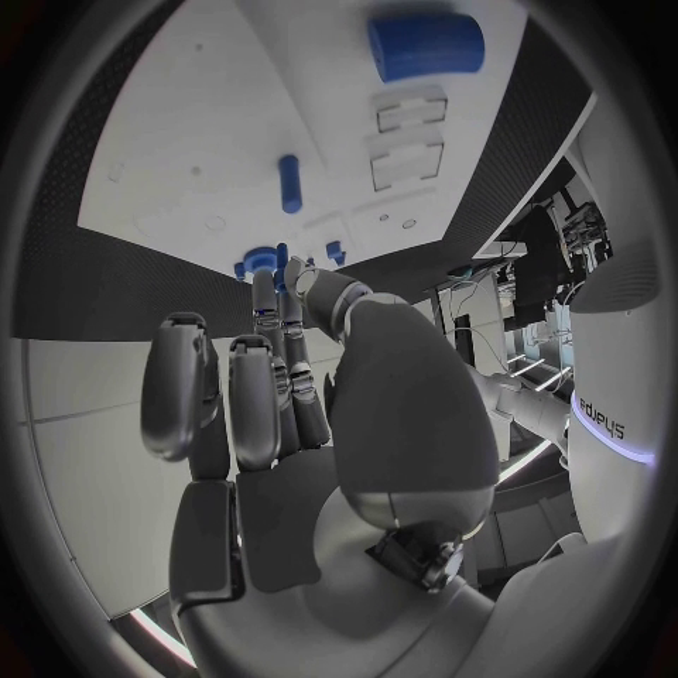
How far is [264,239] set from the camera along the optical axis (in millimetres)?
234

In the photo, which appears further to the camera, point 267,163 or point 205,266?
point 205,266

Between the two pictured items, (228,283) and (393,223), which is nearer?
(393,223)

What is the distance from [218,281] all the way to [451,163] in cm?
40.2

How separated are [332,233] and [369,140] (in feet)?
0.441

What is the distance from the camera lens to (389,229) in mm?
271

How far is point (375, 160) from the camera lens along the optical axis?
134 millimetres

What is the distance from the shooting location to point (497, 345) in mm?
1073

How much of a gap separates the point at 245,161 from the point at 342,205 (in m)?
0.119

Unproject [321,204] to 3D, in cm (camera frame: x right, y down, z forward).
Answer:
(-1.4, -12.3, 19.6)

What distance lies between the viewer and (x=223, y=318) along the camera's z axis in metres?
0.557

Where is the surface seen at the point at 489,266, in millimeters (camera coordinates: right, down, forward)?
(597, -219, 557)

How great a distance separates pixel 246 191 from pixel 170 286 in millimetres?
250

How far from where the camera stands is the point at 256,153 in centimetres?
11.7

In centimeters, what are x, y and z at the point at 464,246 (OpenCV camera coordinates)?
(33.0, -18.5, 39.0)

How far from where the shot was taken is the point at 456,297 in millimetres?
1129

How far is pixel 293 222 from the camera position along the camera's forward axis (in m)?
0.216

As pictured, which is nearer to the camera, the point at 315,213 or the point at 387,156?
the point at 387,156

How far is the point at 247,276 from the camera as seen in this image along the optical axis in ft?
1.037

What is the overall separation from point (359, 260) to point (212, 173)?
298 mm

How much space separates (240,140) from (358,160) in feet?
0.342

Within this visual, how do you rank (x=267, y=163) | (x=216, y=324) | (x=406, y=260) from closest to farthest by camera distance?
(x=267, y=163) < (x=406, y=260) < (x=216, y=324)

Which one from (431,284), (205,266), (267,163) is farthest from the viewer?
(431,284)
